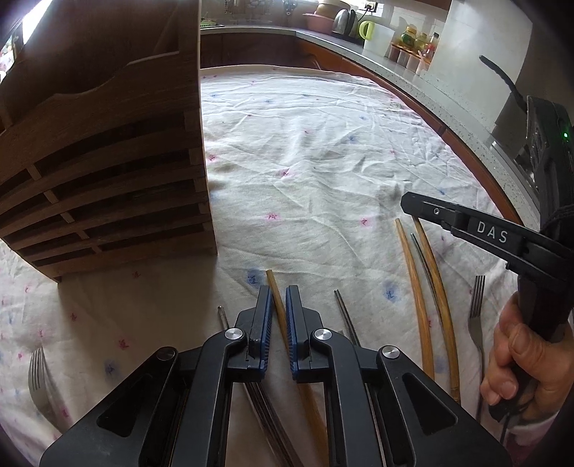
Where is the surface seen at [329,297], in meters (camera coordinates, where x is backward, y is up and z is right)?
(-0.132, -0.038, 0.033)

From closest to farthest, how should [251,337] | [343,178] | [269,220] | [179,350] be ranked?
[251,337], [179,350], [269,220], [343,178]

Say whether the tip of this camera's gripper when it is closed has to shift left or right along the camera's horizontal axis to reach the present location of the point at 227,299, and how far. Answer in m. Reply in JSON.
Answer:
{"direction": "left", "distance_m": 0.028}

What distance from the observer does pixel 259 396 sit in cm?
9.6

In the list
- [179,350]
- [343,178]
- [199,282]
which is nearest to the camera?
[179,350]

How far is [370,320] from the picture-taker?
0.414ft

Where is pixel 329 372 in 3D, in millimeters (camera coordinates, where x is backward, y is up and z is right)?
(-62, -45, 18)

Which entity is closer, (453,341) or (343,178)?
(453,341)

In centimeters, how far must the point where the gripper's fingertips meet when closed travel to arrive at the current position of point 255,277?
1.6

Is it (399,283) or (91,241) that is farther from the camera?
(399,283)

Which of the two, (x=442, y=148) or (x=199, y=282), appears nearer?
(x=199, y=282)

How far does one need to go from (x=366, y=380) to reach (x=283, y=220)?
4.67 inches

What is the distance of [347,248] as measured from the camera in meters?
0.152

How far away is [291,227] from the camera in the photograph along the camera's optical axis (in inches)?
6.14

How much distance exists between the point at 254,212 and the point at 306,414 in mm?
137

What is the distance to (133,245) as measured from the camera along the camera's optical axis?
0.105 metres

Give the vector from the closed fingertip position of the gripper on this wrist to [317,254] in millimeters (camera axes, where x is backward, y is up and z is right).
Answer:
(-16, 22, 28)

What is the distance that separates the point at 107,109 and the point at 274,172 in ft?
0.488

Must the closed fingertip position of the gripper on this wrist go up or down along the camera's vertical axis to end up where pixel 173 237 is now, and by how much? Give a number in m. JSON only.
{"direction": "up", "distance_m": 0.034}

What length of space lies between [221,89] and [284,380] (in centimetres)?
35.3

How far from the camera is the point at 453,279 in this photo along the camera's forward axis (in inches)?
5.90

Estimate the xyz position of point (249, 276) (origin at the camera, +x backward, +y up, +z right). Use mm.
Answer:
(-133, -24, -16)

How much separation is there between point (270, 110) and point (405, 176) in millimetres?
181

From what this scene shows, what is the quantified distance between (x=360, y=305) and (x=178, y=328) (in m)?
0.112

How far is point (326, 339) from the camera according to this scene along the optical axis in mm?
74

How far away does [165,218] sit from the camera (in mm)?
97

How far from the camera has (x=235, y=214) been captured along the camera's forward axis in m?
0.156
